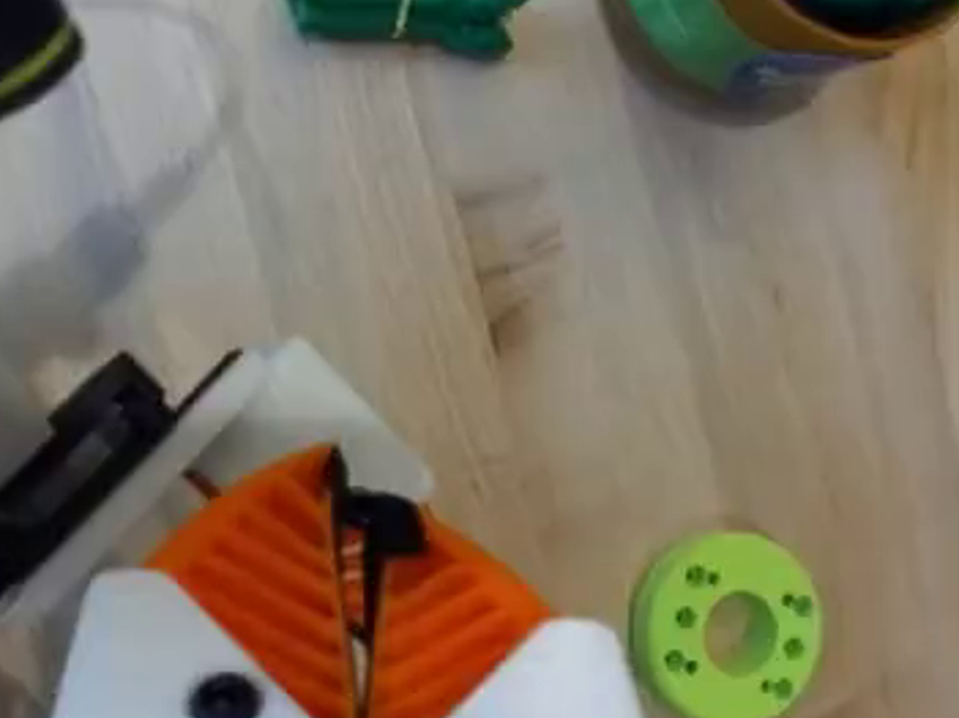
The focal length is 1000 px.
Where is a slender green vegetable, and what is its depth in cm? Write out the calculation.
Pixel: (454, 28)
Edges: (293, 16), (504, 16)
Apparent size = 504 - 293 = 211 px
Physical size ≈ 8.7 cm
Distance = focal length * physical size / apparent size = 1000 * 8.7 / 211 = 41.2 cm
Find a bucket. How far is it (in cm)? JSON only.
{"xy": [741, 39], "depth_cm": 38.6}
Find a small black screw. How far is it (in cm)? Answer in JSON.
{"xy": [225, 705], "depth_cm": 13.0}
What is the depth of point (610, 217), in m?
0.451
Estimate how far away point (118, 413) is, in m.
0.209
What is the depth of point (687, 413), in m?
0.461
